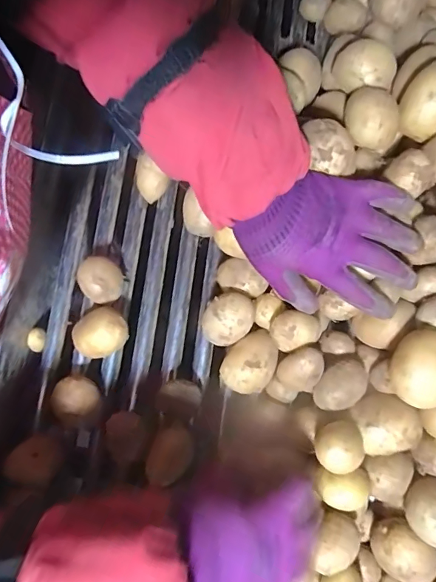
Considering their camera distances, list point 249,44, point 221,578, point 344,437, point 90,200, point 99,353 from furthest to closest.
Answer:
point 90,200, point 99,353, point 344,437, point 249,44, point 221,578

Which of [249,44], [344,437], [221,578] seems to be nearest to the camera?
[221,578]

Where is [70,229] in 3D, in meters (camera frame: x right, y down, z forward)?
(-0.158, -0.066, 0.478)

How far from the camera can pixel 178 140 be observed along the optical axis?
1.075ft

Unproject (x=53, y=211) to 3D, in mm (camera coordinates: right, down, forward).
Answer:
(-181, -87, 494)

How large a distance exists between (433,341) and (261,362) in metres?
0.146

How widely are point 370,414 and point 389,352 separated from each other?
0.072m

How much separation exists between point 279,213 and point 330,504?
0.251 metres

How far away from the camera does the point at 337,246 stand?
36.9 centimetres

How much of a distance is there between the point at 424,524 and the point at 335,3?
52.2cm

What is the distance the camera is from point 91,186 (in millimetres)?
490

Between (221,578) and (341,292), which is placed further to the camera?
(341,292)

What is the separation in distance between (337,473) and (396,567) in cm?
9.1

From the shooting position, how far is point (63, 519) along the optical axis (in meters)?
0.285

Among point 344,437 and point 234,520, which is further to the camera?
point 344,437

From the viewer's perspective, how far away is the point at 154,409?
1.544 ft

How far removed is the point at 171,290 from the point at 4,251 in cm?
25.9

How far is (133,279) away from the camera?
18.94 inches

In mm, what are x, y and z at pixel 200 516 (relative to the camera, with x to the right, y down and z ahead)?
(-12, 153, 304)

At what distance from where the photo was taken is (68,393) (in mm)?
419

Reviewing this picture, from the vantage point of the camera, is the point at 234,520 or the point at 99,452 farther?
the point at 99,452

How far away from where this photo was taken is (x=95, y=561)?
9.94 inches

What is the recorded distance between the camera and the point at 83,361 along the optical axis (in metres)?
0.456
